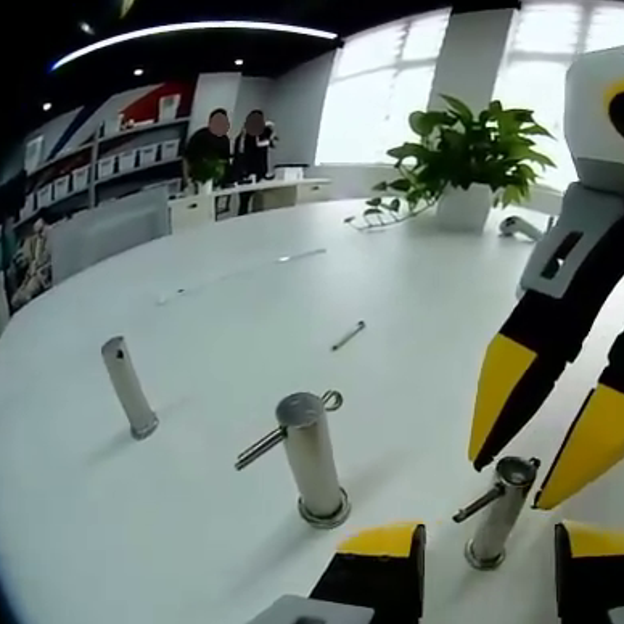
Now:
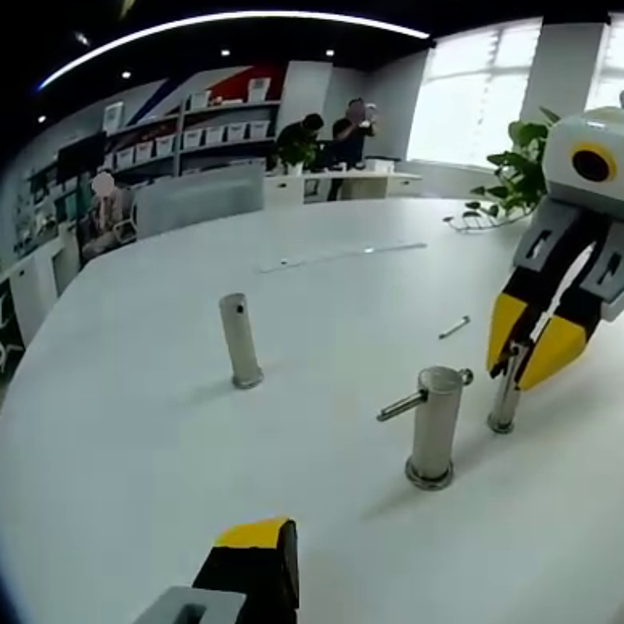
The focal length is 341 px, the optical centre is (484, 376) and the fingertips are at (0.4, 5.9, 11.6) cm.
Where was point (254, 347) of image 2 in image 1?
[143, 392]
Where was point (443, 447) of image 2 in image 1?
[329, 481]
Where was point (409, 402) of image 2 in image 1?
[267, 442]
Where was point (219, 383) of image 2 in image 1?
[119, 434]
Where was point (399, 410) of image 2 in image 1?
[258, 453]
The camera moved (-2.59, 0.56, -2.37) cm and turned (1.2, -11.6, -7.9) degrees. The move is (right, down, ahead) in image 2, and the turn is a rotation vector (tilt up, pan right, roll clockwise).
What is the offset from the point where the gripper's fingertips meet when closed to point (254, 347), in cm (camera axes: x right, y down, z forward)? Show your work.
In image 1: (143, 392)
Lens distortion: too large to triangulate
Depth by eye: about 19.9 cm
Right of the camera: about -16.2 cm
Down from the camera: about -2.1 cm
Offset = (right, down, depth) - fingertips = (-16.2, -2.1, 19.9) - (0.4, 5.9, 11.6) = (-16.6, -8.0, 8.3) cm
Between the fingers? no
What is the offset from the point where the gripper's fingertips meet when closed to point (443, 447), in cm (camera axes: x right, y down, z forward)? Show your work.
In image 1: (329, 481)
Lens distortion: too large to triangulate
Depth by eye: about 16.1 cm
Right of the camera = (x - centre x) * depth / focal length = (443 - 484) * 16.1 / 341 = -1.9 cm
Down from the camera = (y - centre y) * depth / focal length = (447 - 376) * 16.1 / 341 = 3.4 cm
Offset = (right, down, depth) - fingertips = (-1.9, 3.4, 16.1) - (0.4, 5.9, 11.6) = (-2.3, -2.5, 4.5) cm
Between the fingers? no
